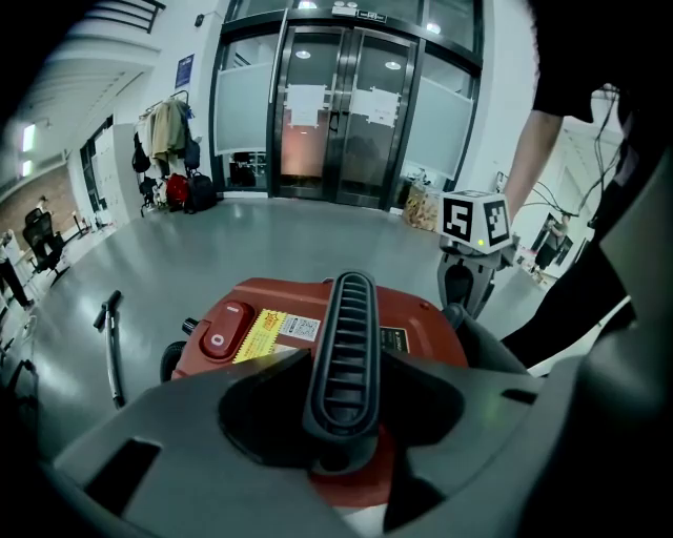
The distance from the camera to the point at x=273, y=144 comes out to 1635 millimetres.
The point at x=366, y=306 has a depth from the camera of 113 millimetres.
Seen from the camera, the point at x=211, y=194 lies at a depth of 1562 millimetres.
Of the point at x=229, y=209 and the point at x=223, y=323, the one in front from the camera's view is the point at x=223, y=323.
Along the depth axis, the point at x=473, y=259 lies beyond the point at x=328, y=319 by 85 millimetres.
Taking depth into account, the point at x=328, y=319 and the point at x=366, y=306 are 29 millimetres apart.
Straight-line distance, the point at x=273, y=144 to the point at x=473, y=259: 2393 millimetres.
